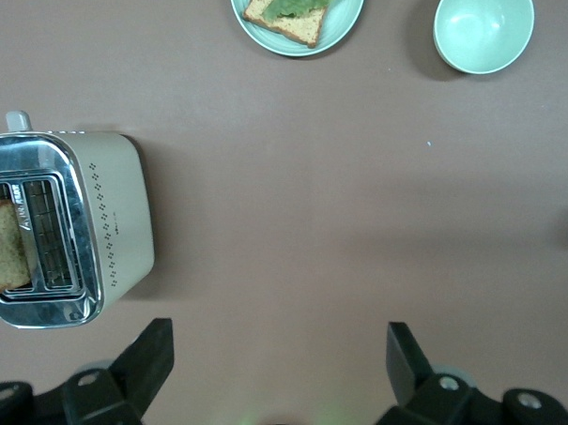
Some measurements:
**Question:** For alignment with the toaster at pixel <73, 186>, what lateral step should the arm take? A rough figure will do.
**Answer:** Left by 267 mm

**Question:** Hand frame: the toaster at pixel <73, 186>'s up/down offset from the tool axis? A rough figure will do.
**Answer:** Up by 59 mm

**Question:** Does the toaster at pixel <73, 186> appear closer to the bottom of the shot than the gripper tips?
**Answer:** No

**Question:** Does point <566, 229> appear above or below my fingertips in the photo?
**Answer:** Above

